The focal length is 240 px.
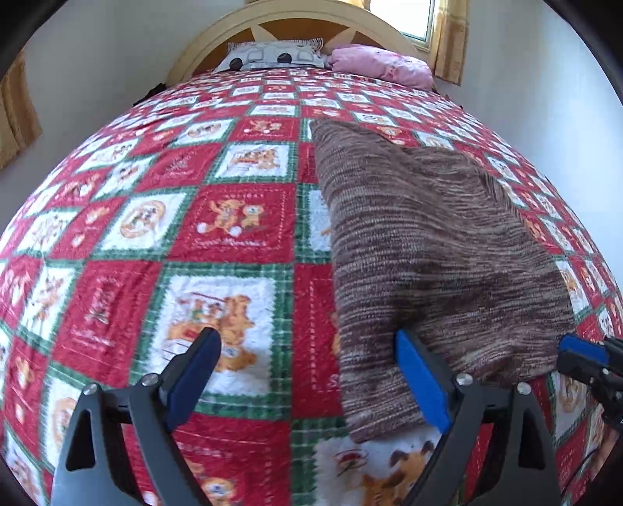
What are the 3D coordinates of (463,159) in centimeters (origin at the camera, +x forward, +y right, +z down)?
(19.8, 17.1, -11.5)

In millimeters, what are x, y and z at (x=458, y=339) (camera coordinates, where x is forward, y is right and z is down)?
(107, 84, 40)

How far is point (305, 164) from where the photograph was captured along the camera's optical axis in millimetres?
238

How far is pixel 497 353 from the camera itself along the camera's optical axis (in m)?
0.093

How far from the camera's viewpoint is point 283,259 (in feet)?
0.525

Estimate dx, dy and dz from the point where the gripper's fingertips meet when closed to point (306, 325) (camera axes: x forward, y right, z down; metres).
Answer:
(0.001, 0.001, -0.001)

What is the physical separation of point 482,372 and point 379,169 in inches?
5.76

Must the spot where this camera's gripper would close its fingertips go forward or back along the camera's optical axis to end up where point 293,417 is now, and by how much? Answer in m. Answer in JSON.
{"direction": "back", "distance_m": 0.032}

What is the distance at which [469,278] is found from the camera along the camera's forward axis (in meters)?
0.117

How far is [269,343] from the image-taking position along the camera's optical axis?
12.3cm

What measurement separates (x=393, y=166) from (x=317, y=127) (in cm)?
10.1

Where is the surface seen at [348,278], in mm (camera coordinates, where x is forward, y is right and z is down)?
(119, 22, 6)

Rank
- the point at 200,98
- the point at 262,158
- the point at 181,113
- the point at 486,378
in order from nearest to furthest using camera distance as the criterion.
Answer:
the point at 486,378 → the point at 262,158 → the point at 181,113 → the point at 200,98

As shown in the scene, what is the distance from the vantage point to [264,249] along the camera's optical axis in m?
0.165

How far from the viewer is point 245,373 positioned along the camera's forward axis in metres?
0.112

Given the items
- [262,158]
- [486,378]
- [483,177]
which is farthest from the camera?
[262,158]

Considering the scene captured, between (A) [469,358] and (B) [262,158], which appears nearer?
(A) [469,358]

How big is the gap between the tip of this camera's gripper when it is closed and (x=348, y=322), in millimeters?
31

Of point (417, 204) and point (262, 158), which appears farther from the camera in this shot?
point (262, 158)

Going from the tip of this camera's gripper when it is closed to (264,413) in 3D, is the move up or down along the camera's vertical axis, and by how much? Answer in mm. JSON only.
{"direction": "down", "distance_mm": 37}

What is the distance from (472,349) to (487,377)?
0.020 m

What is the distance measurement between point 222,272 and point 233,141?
0.678 feet

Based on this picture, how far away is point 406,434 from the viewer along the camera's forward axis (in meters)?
0.089

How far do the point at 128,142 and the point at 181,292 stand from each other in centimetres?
39.6

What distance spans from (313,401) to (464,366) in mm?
80

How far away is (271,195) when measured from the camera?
202 mm

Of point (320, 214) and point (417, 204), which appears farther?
point (320, 214)
